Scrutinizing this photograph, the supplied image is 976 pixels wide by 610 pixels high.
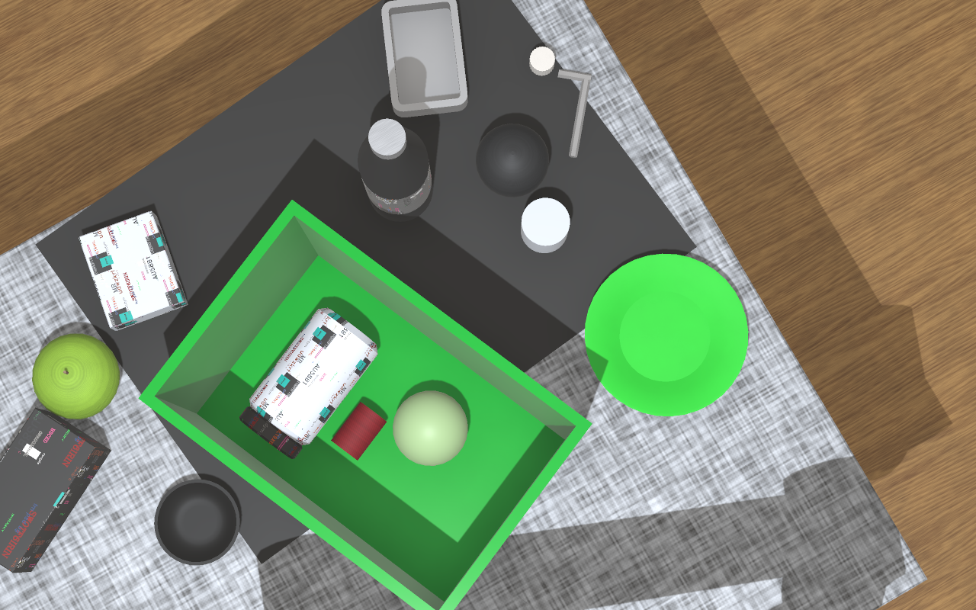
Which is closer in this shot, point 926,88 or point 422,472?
point 422,472

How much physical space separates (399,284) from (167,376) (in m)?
0.198

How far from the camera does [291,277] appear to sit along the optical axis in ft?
5.490

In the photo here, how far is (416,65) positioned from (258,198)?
0.192 metres

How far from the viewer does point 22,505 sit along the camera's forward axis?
64.10 inches

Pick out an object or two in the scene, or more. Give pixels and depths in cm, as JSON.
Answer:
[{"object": "tray", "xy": [424, 57], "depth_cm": 174.2}, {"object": "bottle", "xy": [396, 171], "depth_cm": 155.6}]

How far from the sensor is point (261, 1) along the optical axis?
8.595 feet

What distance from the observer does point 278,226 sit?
1.503 meters

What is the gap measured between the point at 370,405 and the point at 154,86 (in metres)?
1.047

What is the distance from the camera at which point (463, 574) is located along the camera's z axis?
1684 mm

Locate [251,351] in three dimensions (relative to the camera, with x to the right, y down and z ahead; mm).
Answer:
(-216, 43, 1709)

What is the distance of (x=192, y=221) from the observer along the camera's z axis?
1727 mm

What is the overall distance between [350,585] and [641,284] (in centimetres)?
37.9

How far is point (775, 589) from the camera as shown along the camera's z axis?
168.7 cm

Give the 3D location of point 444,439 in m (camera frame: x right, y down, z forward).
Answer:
(-0.038, 0.118, 1.638)

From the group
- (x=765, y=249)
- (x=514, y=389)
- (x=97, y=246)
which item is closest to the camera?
(x=514, y=389)

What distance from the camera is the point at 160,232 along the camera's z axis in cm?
170.6
